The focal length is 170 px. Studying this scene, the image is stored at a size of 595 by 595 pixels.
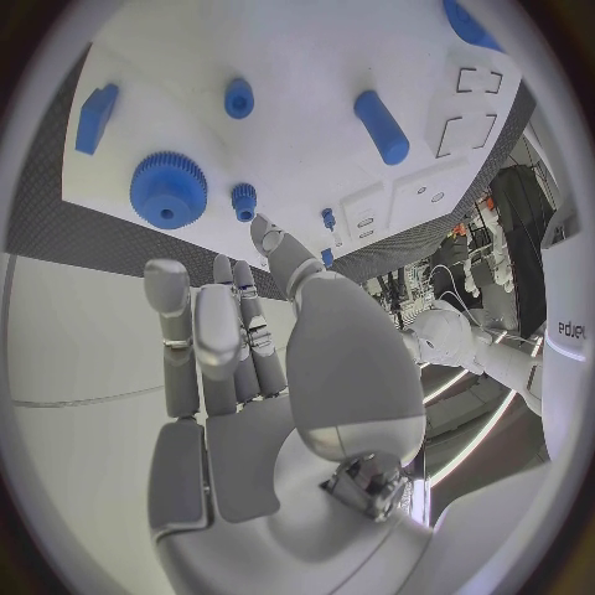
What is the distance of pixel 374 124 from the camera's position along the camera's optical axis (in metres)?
0.069

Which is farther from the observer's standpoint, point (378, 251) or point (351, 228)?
point (378, 251)

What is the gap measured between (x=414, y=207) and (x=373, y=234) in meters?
0.083

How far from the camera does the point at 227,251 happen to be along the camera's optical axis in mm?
224

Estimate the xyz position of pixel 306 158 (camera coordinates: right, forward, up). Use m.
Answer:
(0.012, 0.116, 0.089)

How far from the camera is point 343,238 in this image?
27.4 centimetres

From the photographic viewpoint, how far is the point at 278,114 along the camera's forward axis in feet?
0.255

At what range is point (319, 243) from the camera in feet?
0.903

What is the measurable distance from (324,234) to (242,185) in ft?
0.502

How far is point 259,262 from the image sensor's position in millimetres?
280

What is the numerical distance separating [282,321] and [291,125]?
1.359 m

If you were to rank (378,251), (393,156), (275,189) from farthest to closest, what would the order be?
(378,251), (275,189), (393,156)

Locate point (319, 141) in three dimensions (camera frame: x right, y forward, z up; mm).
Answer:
(20, 101, 91)

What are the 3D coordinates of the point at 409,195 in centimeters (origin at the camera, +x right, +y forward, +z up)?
(16.1, 18.1, 11.3)

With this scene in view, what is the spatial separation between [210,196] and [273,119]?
0.081 meters

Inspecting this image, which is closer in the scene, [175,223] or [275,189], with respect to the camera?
[175,223]

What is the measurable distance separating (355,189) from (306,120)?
10.4 cm

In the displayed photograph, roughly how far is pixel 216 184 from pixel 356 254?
33.1 centimetres

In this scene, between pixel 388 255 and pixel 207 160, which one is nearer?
pixel 207 160

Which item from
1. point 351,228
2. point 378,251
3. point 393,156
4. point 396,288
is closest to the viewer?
point 393,156

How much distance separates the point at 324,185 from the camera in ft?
0.511

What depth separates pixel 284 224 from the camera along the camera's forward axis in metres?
0.203

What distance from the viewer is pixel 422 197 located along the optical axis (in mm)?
187
